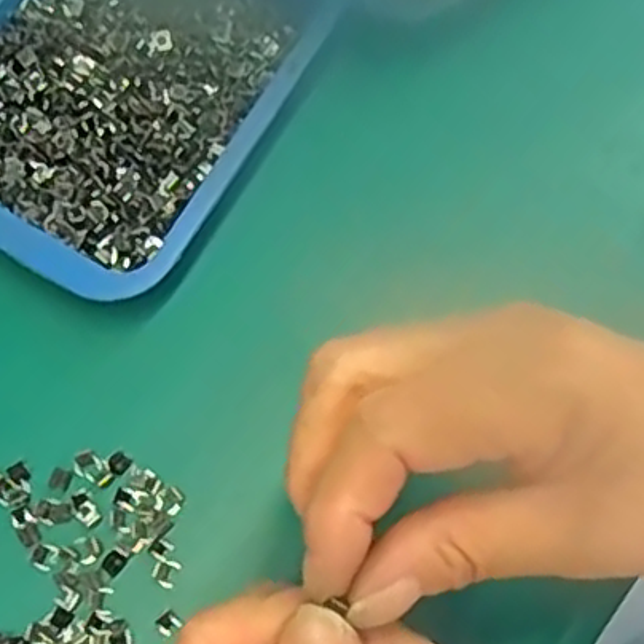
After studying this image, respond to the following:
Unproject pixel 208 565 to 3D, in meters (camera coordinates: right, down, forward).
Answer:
(-0.037, 0.079, 0.300)

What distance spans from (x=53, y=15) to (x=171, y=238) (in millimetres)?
100

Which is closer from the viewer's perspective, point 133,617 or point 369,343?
point 369,343

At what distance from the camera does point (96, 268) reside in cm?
31.2

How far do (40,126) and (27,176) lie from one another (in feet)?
0.063

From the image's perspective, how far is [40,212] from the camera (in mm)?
319

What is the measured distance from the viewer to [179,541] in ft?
0.986

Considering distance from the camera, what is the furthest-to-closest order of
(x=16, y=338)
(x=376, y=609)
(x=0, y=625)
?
(x=16, y=338) > (x=0, y=625) > (x=376, y=609)

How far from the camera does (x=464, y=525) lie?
0.209 m

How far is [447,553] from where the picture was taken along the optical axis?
0.208 m

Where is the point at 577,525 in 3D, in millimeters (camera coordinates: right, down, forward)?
(56, 45, 209)

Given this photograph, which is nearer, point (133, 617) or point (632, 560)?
point (632, 560)

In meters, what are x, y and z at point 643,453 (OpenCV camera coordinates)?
(0.069, 0.028, 0.204)

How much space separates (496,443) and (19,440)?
0.178 m

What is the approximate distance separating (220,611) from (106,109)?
18.6 cm

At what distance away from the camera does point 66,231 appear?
31.7 cm

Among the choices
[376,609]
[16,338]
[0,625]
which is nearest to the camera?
[376,609]

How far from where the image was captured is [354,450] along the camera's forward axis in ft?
0.656

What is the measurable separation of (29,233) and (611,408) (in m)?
0.202

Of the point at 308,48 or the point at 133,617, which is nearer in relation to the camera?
the point at 133,617

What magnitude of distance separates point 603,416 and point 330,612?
0.073 metres

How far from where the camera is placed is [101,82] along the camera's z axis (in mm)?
332

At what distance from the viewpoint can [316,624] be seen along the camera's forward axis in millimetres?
205
